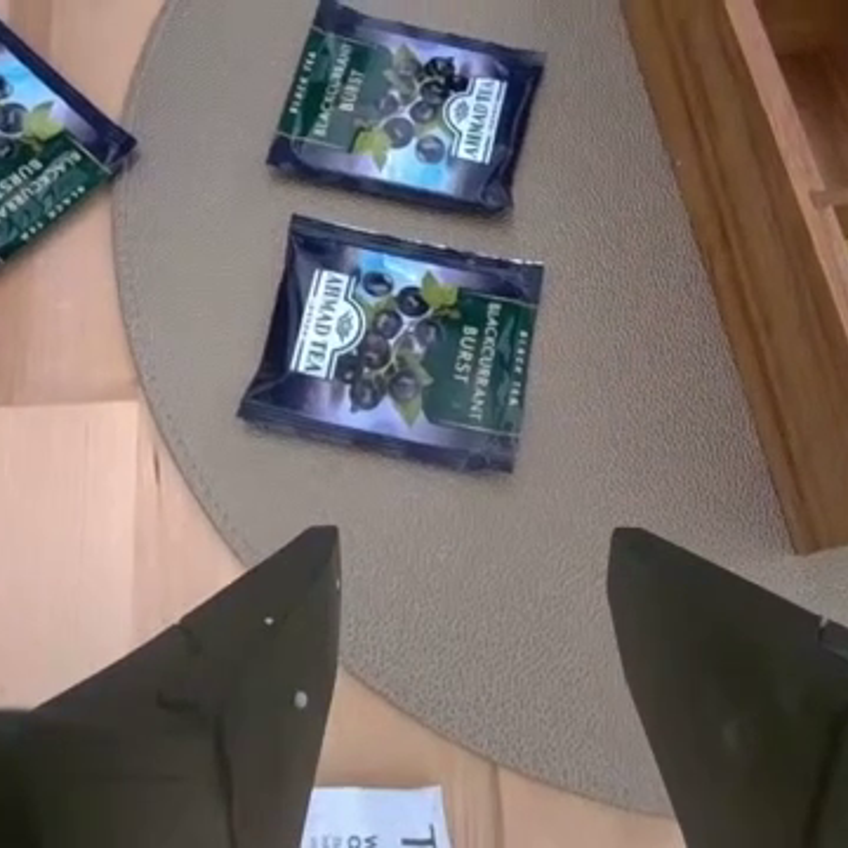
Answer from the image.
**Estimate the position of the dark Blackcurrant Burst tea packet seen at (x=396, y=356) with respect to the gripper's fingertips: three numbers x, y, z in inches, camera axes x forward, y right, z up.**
(4.2, -0.6, 1.5)

